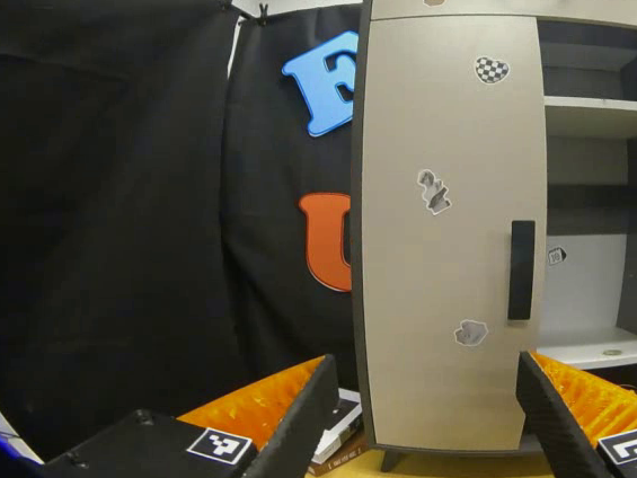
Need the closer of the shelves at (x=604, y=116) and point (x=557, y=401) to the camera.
Point (x=557, y=401).
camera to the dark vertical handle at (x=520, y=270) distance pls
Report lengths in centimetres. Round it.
38 centimetres.
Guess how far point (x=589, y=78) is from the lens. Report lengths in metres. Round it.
0.48 metres.
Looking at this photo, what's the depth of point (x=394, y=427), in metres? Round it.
0.51 metres.
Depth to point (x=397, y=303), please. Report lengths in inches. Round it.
18 inches.
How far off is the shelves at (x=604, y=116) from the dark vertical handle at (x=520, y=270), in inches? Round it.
11 inches.
